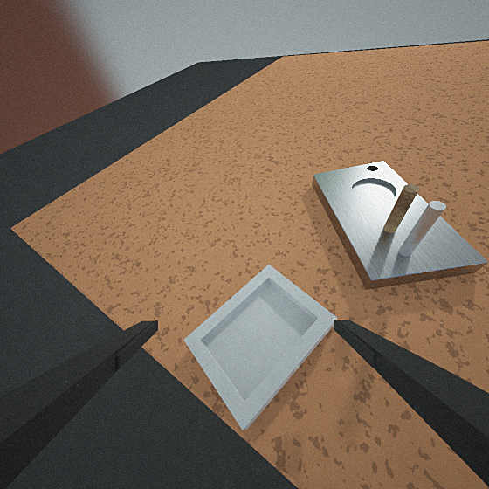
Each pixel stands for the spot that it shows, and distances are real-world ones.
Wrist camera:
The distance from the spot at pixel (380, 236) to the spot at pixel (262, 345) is 136 mm.
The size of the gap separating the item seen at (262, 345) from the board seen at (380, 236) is 42 mm.
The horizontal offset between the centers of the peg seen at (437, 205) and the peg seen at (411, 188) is 26 mm.
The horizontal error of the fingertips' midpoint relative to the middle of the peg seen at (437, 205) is 139 mm.
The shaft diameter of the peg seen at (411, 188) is 10 mm.
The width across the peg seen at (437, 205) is 9 mm.
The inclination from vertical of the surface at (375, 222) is 90°.
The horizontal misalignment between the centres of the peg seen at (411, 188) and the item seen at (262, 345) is 145 mm.
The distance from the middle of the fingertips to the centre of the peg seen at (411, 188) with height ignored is 152 mm.
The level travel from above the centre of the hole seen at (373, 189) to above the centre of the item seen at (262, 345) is 186 mm.
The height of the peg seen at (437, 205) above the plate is 49 mm.
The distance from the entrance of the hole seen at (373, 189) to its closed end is 4 mm.
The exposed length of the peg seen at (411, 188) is 43 mm.
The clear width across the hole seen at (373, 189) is 42 mm.
